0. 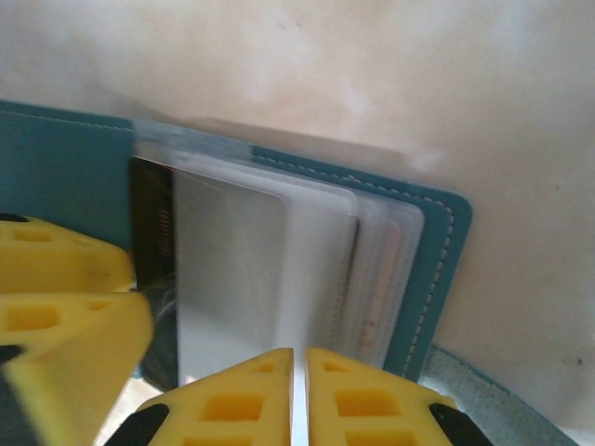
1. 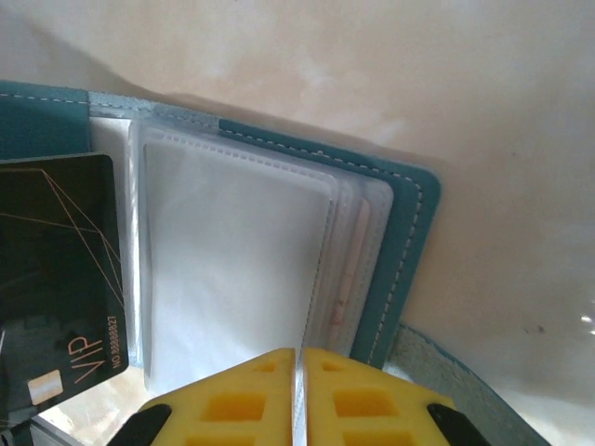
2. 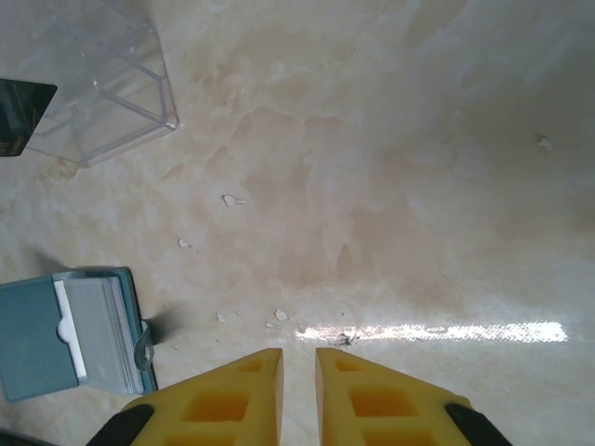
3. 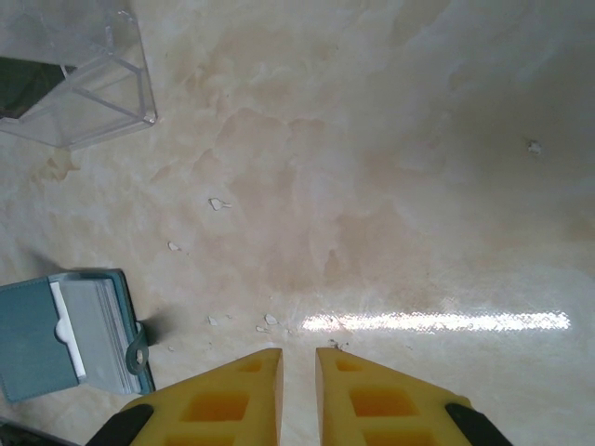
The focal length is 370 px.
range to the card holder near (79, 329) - 303 millimeters
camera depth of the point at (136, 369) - 278 millimeters
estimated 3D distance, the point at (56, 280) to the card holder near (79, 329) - 49 millimeters
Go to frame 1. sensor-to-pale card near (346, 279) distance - 88 millimeters
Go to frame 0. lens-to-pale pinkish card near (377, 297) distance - 90 millimeters
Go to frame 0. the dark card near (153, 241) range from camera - 111 millimeters
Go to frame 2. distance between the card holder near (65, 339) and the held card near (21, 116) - 217 millimeters
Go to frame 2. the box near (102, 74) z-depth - 248 millimeters
